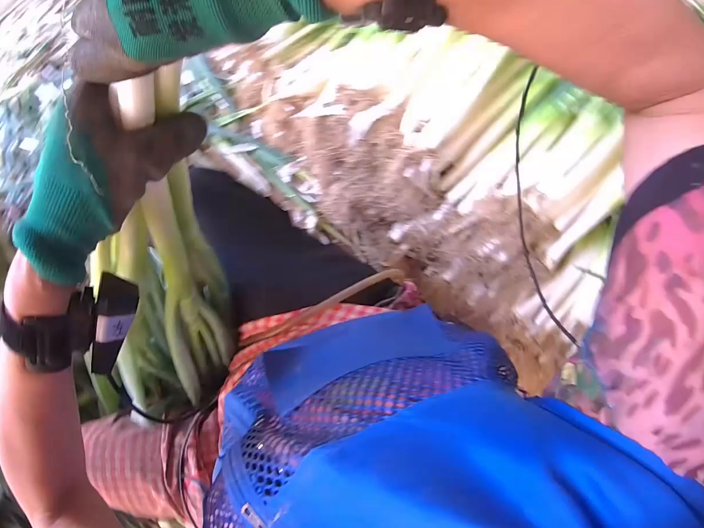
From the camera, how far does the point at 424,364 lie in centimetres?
24.4

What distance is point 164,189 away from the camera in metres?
0.22

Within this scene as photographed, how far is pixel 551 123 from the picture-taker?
0.58 metres

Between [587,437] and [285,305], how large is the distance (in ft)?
1.22

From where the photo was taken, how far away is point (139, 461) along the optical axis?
0.37 meters

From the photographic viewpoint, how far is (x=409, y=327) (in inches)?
11.92

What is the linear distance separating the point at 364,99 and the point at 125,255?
0.54 m

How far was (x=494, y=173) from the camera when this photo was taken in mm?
635

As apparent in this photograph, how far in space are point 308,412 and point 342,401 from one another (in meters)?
0.03

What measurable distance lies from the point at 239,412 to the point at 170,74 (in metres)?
0.28

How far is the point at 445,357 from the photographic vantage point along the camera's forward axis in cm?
25.2

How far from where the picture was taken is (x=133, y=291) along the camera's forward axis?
0.661 ft

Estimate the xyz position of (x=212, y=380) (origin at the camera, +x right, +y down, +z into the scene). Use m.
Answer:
(-0.203, 0.169, 0.470)

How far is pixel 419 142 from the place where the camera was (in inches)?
24.39

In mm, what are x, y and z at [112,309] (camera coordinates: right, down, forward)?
(-152, 29, 188)

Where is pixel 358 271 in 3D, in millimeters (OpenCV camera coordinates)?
(8, 10, 472)
